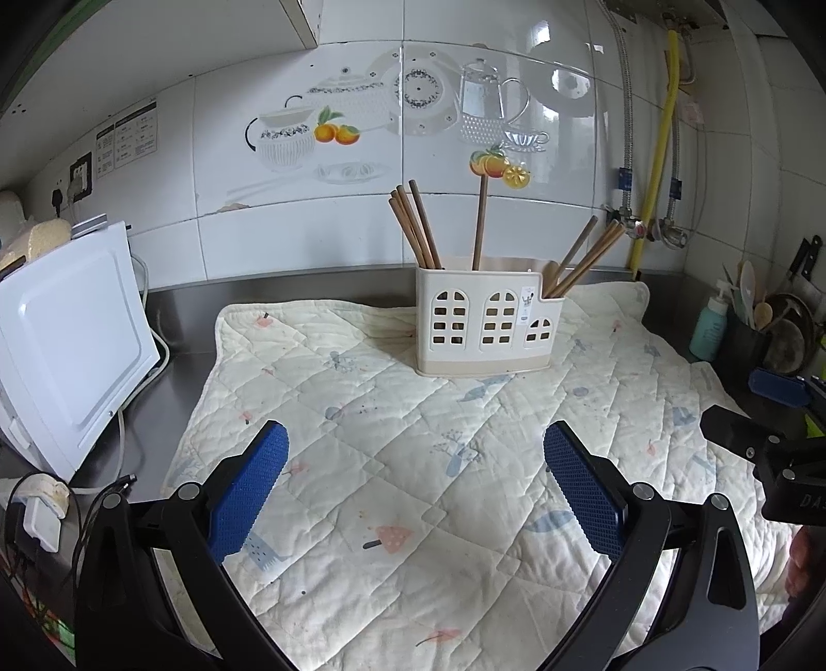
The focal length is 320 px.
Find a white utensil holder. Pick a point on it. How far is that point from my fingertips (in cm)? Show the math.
Where the fingertips would meet: at (415, 416), depth ≈ 13.1 cm
White utensil holder: at (489, 320), depth ≈ 37.7 cm
Ahead = object depth − fingertip depth = 37.7 − 13.1 = 24.6 cm
Right of the fingertips ≈ 8.8 cm
Down from the fingertips ≈ -5.1 cm
Total distance = √(ahead² + right² + down²) = √(24.6² + 8.8² + (-5.1)²) = 26.6 cm
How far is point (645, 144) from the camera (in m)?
0.407
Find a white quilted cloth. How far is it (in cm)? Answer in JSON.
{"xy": [414, 534], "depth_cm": 21.4}
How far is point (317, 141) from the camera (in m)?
0.374
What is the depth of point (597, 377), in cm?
39.8
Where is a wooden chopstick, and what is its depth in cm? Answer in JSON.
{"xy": [417, 201], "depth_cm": 31.3}
